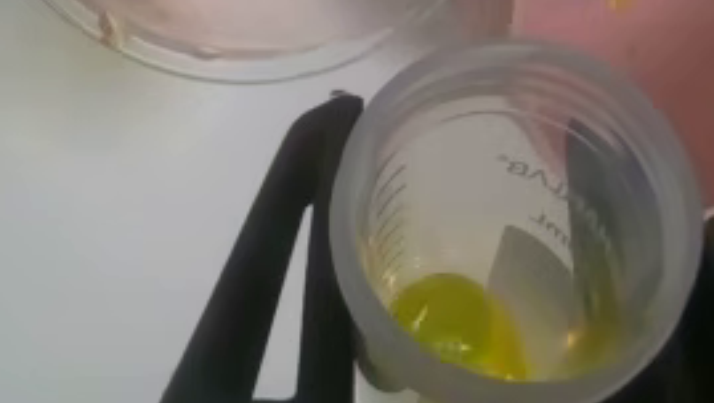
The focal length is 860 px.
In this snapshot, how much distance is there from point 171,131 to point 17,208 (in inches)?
1.76

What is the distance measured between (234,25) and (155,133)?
37mm

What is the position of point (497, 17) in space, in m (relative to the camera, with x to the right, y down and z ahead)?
(0.032, -0.042, 0.194)

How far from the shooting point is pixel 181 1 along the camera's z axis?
0.222 metres

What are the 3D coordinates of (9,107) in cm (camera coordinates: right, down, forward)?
(-8.6, -2.4, 21.6)

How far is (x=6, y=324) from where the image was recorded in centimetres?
24.6

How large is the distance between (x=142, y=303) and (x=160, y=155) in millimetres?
50

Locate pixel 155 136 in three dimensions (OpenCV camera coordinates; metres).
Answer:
(-0.055, -0.018, 0.237)

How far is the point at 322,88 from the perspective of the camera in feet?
0.832

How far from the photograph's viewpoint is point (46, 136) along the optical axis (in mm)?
224

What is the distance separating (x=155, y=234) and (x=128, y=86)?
0.047 meters

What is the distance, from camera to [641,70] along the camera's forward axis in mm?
279

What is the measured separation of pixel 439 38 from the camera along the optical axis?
0.862 feet

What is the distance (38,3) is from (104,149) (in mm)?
43

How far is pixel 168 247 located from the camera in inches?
10.11

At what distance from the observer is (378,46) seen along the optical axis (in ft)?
0.835

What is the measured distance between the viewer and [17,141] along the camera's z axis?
222 millimetres
